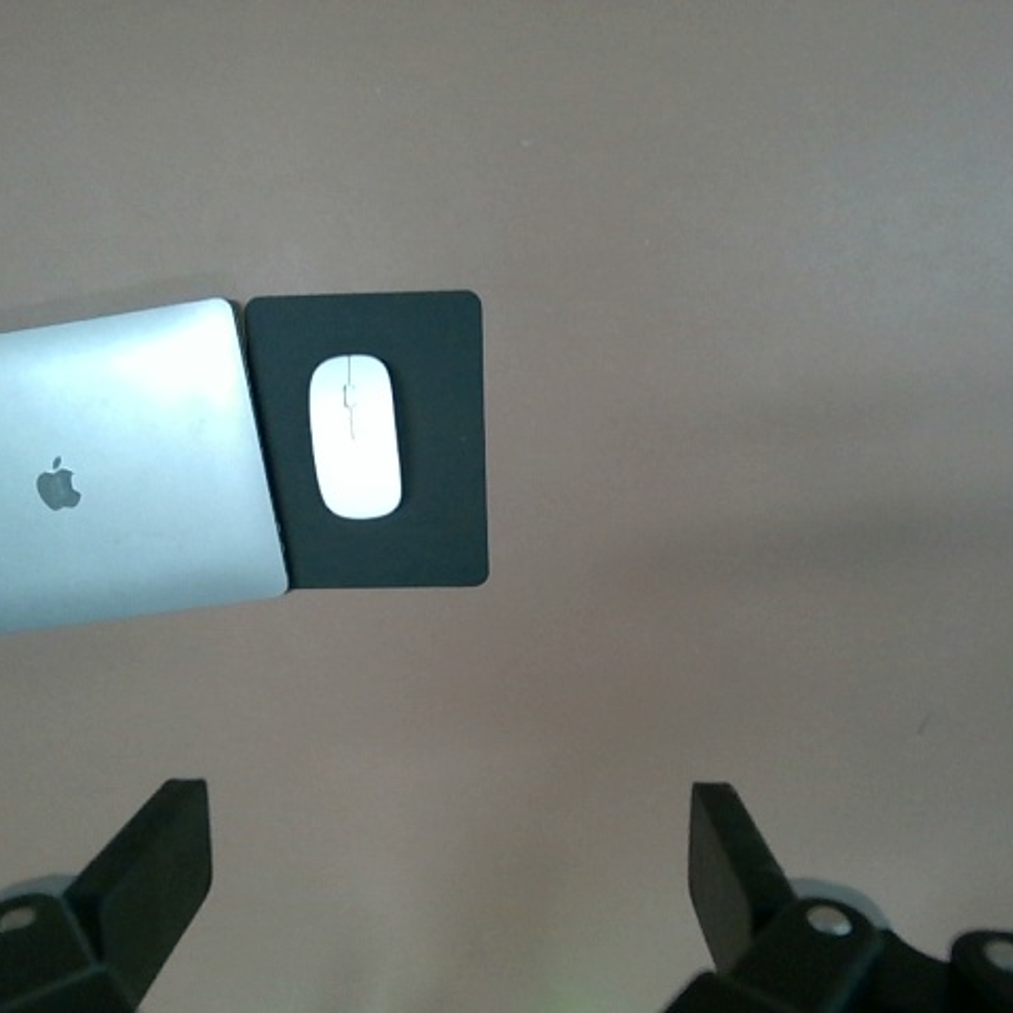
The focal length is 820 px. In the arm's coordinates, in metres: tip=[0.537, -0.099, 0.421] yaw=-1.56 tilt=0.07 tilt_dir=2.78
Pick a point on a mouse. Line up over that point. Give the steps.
Mouse: at (355, 444)
Where the gripper would land: (501, 511)
Offset right in the image ≈ -0.100 m
Offset up in the image ≈ 0.051 m
Image right, in the arm's axes = (cos(yaw), sin(yaw)) = (cos(-1.56), sin(-1.56)) = (0.011, -1.000)
Image up, in the arm's axes = (-sin(yaw), cos(yaw)) = (1.000, 0.011)
Move = offset right * image right + offset up * image up = -0.100 * (0.011, -1.000) + 0.051 * (1.000, 0.011) = (0.050, 0.101) m
Target = tip + move = (0.537, -0.099) + (0.050, 0.101) = (0.587, 0.002) m
Length of the move = sqrt(0.050^2 + 0.101^2) = 0.113 m
Lined up before the move (within 0.02 m)? 0.113 >= 0.02, so no
